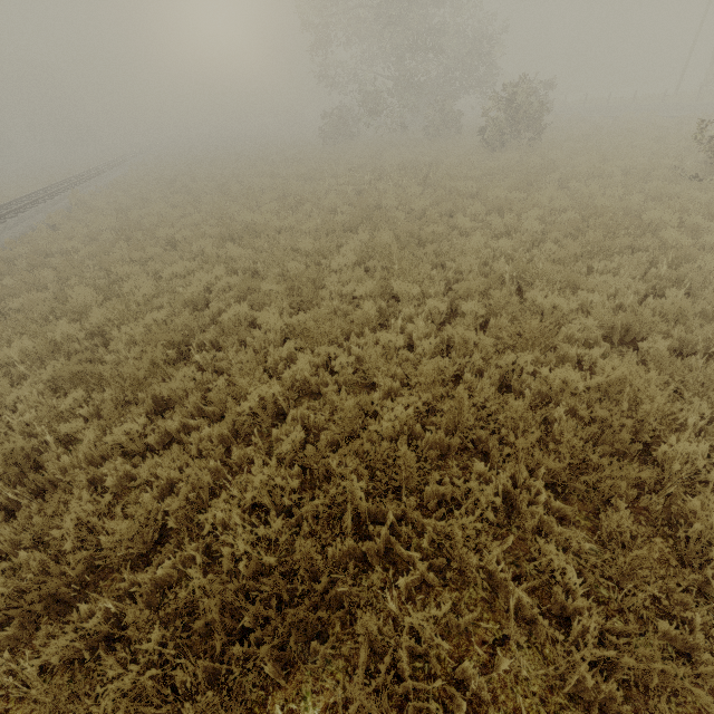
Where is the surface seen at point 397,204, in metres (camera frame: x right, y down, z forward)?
(1.37, -5.11, 11.98)

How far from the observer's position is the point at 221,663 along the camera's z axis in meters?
2.86

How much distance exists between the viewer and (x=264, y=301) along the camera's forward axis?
24.2ft

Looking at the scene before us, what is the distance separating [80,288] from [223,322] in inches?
175

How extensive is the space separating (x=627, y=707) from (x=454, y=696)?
1.05 meters

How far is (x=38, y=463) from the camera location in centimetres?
482

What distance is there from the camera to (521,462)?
343 cm

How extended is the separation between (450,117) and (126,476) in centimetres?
2801

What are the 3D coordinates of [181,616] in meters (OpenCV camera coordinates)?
(-1.56, 2.30, 3.16)

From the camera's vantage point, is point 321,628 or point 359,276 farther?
point 359,276

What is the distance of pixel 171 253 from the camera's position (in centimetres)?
1066

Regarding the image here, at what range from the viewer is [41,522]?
12.2ft

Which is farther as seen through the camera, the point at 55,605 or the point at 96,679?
the point at 55,605

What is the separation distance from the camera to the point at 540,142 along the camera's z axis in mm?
17844

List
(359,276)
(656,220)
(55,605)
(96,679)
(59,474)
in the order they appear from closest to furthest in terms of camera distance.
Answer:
1. (96,679)
2. (55,605)
3. (59,474)
4. (359,276)
5. (656,220)

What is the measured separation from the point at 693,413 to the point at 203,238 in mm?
12415

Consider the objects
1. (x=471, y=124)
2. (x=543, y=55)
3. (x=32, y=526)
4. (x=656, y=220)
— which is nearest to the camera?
(x=32, y=526)

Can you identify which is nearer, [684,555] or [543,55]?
[684,555]

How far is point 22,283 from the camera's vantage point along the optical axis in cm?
951

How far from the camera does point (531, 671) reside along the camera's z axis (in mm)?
2539

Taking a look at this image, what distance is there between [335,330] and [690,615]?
187 inches

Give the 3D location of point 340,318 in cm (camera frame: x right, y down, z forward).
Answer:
(-31, -74, 688)
